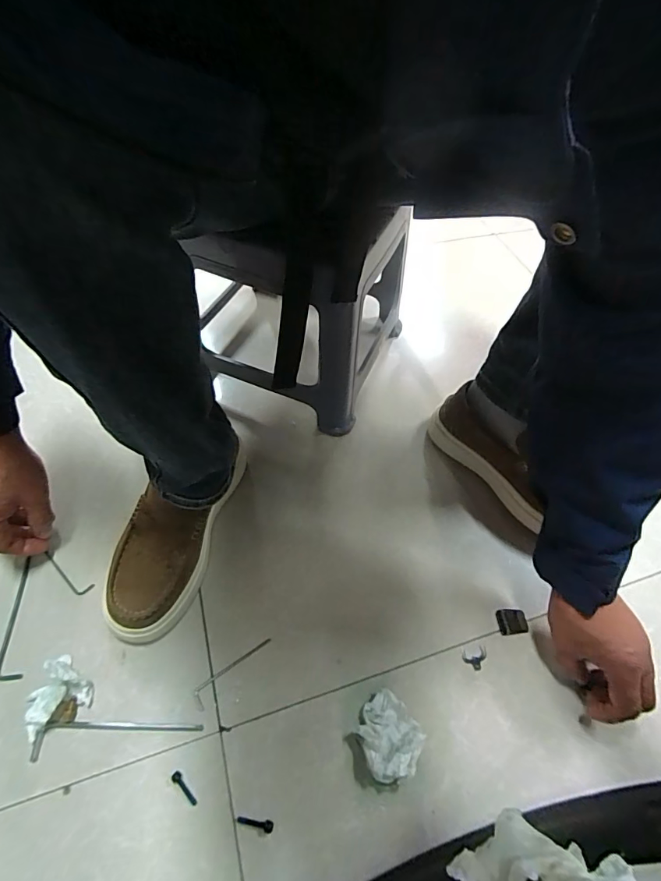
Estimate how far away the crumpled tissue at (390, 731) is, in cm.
44.7
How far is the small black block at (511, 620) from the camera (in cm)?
52.5
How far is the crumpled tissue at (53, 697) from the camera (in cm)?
45.0
